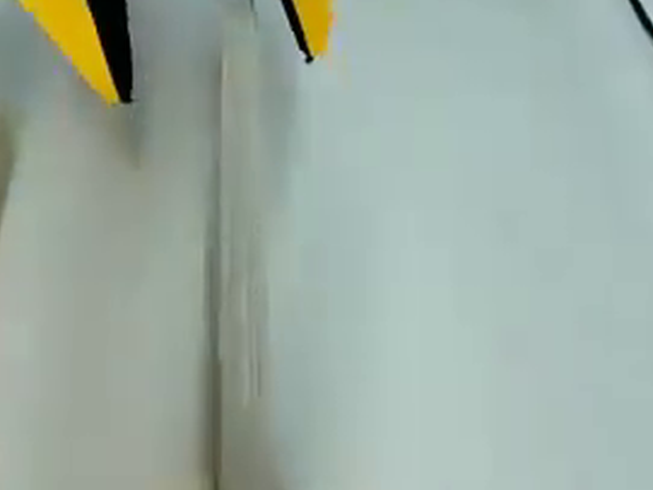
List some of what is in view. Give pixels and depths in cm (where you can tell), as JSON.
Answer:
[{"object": "desk", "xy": [555, 259], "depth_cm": 17.1}, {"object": "cream lid", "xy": [239, 331]}]

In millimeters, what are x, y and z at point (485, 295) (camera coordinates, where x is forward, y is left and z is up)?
(158, -51, -16)

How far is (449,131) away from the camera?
18.5 centimetres

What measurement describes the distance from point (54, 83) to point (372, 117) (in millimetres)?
116

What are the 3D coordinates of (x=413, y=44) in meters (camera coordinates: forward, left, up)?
(0.204, -0.039, 0.085)

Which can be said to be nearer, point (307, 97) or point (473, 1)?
point (307, 97)

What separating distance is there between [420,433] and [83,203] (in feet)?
0.393

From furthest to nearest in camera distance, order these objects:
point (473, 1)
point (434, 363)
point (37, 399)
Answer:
point (473, 1)
point (434, 363)
point (37, 399)

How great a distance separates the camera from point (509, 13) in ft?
0.776

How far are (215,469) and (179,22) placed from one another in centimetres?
16.3

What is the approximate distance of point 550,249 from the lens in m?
0.172

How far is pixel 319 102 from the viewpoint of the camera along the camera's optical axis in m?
0.177

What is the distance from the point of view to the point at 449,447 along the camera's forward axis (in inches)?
5.27

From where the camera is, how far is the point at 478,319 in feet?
0.503

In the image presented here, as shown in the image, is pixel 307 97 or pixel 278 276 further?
pixel 307 97

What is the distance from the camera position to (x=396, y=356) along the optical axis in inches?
5.60

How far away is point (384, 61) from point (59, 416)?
6.72 inches

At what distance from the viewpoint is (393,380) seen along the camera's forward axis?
0.455 ft
